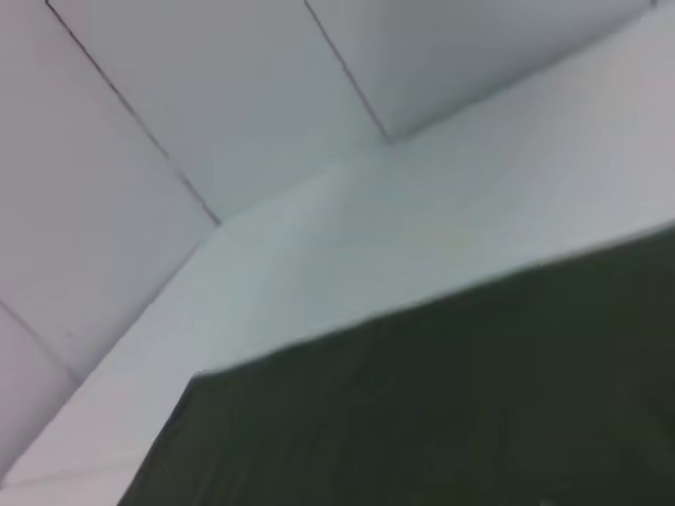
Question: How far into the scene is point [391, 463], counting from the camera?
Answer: approximately 40.7 cm

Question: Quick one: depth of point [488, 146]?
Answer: approximately 72.7 cm

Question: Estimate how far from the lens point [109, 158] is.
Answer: approximately 106.2 cm

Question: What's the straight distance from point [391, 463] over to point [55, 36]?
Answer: approximately 93.8 cm

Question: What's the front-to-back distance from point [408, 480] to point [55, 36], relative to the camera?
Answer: approximately 65.3 cm

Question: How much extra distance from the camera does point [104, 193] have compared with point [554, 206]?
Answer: approximately 50.1 cm

